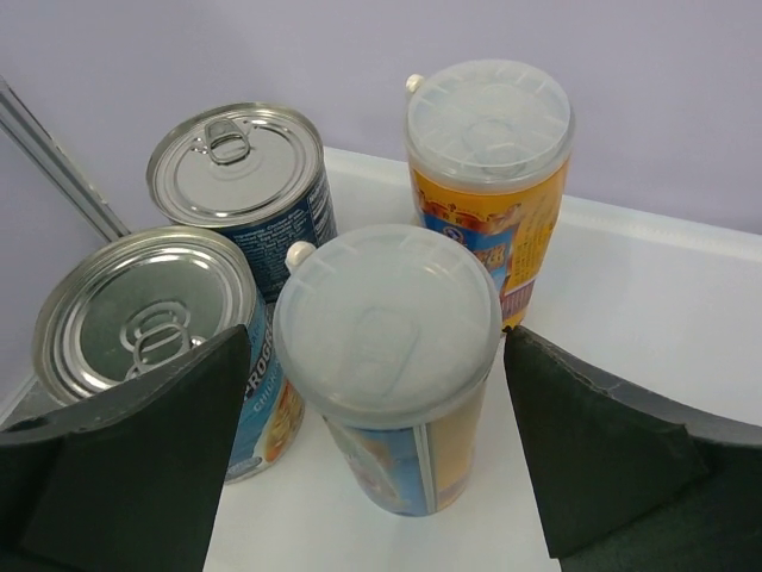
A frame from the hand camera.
Prompt: Coming at the yellow can seen at (488, 179) from the side nearest the gripper: is that from the left or right in the image?
Response: Left

Prompt: Which of the yellow can seen at (488, 179) or the lidded can seen at (387, 346) survives longer if the picture is cropped upward from its bottom?
Response: The yellow can

Prompt: Seen from the wrist camera, if a straight sideways move brings the gripper against the yellow can seen at (488, 179), which side of the yellow can seen at (488, 179), right or left, stays untouched?
Response: Right

Prompt: Viewed upside down, would the yellow can seen at (488, 179) look higher in the photo than the lidded can seen at (387, 346)?
Response: No

